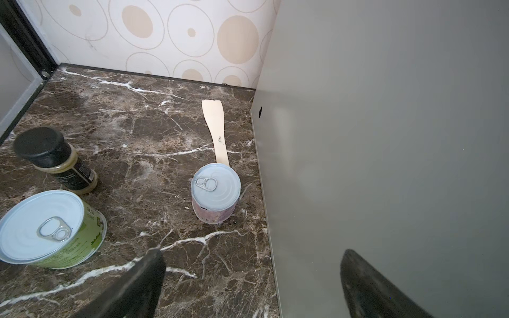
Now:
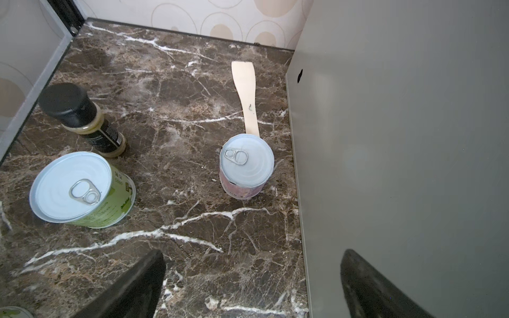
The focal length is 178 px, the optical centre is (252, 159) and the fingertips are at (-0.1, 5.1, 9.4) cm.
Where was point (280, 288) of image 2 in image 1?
[253, 306]
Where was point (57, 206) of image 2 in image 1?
[23, 247]
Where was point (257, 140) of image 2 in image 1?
[225, 168]
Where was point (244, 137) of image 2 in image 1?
[213, 166]
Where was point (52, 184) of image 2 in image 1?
[19, 224]
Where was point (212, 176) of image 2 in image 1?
[185, 204]
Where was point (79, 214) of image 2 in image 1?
[47, 252]
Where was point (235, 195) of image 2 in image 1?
[207, 220]
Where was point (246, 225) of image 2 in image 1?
[219, 248]
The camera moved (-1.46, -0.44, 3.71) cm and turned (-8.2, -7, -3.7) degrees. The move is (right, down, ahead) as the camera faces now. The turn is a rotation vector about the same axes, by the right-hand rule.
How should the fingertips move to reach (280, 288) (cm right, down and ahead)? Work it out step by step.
Match in image 1: (253, 306)
Lens distortion: small
Corrected for the turn = (253, 306) rotated by (8.2, 7, 3.7) degrees = (266, 268)
Shift in y = 268 − 288 = -20 px
Pixels from centre = 268 − 159 = 109 px
Depth = (focal length × move down − pixels from centre × move ahead) ÷ shift = (178 × (-0.44) − 109 × 3.71) ÷ (-20) = (-78.32 − 404.39) ÷ (-20) = -482.71 ÷ (-20) = 24.1 cm
Right of the camera ≈ 3.8 cm
Down from the camera ≈ 16.3 cm
Offset = (right, down, depth) − fingertips = (3.8, 16.3, 24.1) − (-0.1, 5.1, 9.4) = (3.9, 11.2, 14.7) cm
Between the fingers? no
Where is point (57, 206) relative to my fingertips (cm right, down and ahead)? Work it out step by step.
Match in image 1: (23, 247)
Lens distortion: small
Corrected for the turn = (23, 247) rotated by (8.2, 7, 3.7) degrees = (78, 197)
Shift in x = 78 − 57 = 21 px
Pixels from centre = 78 − 252 = -174 px
Depth = (focal length × move right − pixels from centre × move ahead) ÷ shift = (178 × (-1.46) − (-174) × 3.71) ÷ 21 = (-259.88 − (-645.54)) ÷ 21 = 385.66 ÷ 21 = 18.4 cm
Right of the camera ≈ -20.1 cm
Down from the camera ≈ 4.6 cm
Offset = (right, down, depth) − fingertips = (-20.1, 4.6, 18.4) − (-0.1, 5.1, 9.4) = (-20.0, -0.5, 9.0) cm
Between the fingers? no
